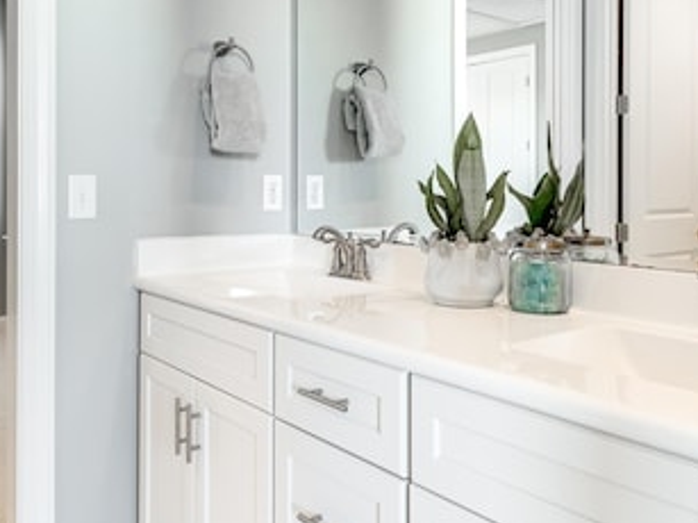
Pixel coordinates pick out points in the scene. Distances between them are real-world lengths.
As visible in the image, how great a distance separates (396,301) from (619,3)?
0.75 m

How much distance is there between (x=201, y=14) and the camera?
1.83 m

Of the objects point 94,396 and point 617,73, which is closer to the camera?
point 617,73

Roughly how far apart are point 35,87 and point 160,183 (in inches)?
15.0

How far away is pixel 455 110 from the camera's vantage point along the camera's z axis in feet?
5.57

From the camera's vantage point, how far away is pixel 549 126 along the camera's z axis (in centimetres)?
147

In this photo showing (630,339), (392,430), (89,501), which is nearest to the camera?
(392,430)

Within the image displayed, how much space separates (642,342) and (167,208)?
1184 mm

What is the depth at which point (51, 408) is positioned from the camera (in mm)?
1641

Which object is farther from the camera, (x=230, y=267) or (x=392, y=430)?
(x=230, y=267)

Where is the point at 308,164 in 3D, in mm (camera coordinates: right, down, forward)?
(-123, -292, 2041)

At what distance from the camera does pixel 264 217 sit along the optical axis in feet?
6.60

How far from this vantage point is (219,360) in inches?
56.2

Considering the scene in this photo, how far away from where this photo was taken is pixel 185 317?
1554 mm

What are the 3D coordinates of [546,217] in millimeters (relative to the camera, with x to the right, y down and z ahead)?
(405, -94, 1426)

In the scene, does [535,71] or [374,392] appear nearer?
[374,392]

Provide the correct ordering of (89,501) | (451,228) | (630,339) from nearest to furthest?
(630,339) < (451,228) < (89,501)

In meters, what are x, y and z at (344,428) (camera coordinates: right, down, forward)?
(-0.01, 0.26, 1.12)

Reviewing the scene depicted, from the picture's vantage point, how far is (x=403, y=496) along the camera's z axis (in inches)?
40.2

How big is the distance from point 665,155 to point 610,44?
0.81ft

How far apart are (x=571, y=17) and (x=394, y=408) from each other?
91 cm

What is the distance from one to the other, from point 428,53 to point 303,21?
45 cm

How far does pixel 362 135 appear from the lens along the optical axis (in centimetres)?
194
